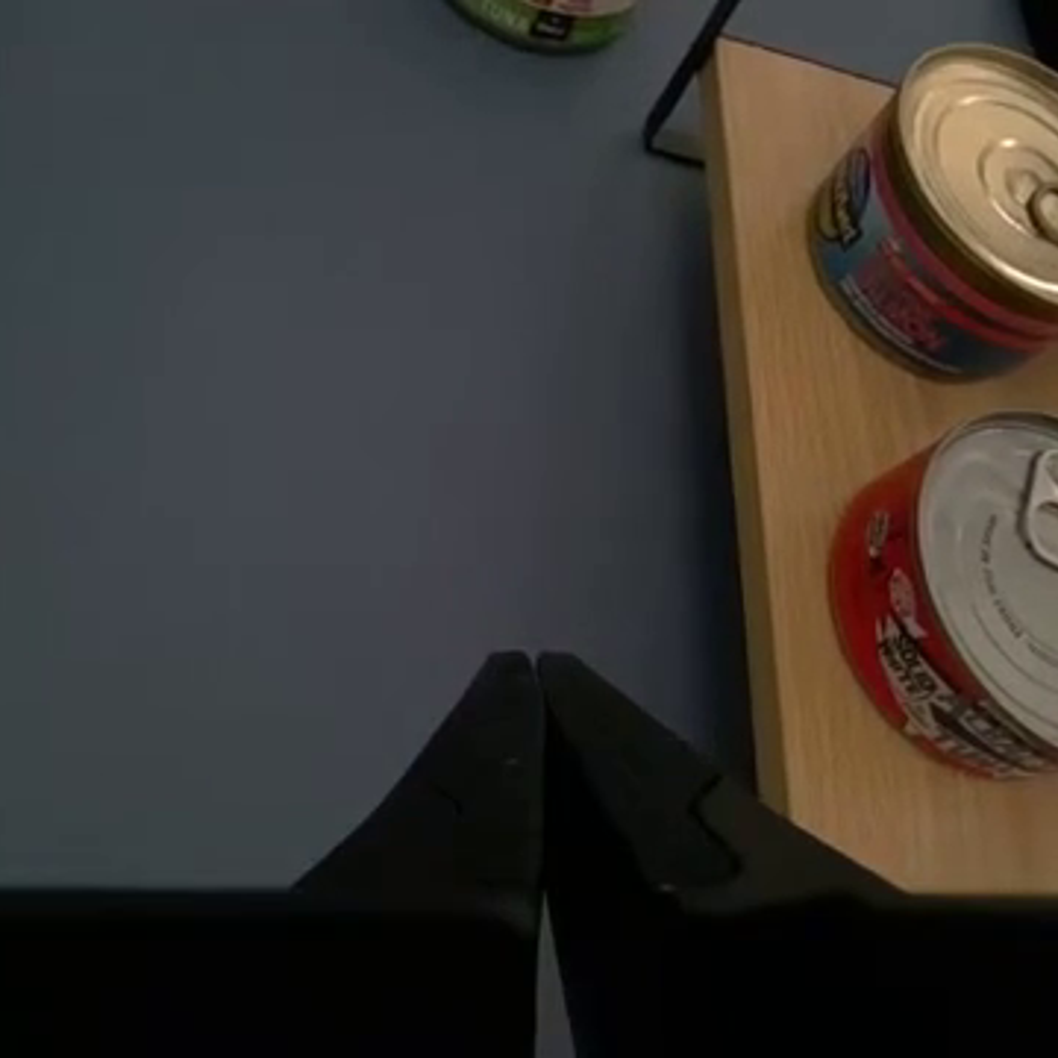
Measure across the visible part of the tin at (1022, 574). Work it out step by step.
Real size ≈ 8.3 cm
Edge pixels: (1000, 414), (1051, 772)
Size in the image = √((1051 − 1000)² + (772 − 414)²) = 362 px
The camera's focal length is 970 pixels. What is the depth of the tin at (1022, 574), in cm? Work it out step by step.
Distance from the camera = focal length × real size / size in the image = 970 × 8.3 / 362 = 22.2 cm
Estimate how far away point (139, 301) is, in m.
0.263
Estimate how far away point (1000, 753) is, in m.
0.208
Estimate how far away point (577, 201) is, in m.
0.321
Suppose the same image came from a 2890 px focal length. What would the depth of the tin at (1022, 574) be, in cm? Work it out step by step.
Distance from the camera = focal length × real size / size in the image = 2890 × 8.3 / 362 = 66.3 cm
